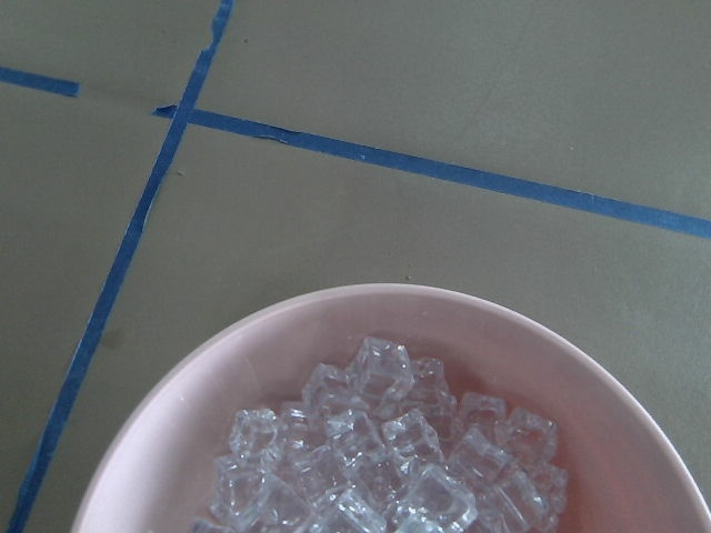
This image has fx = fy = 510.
Q: How wide should I open the fingers to get around the ice at pixel (411, 438)?
A: About 20 millimeters.
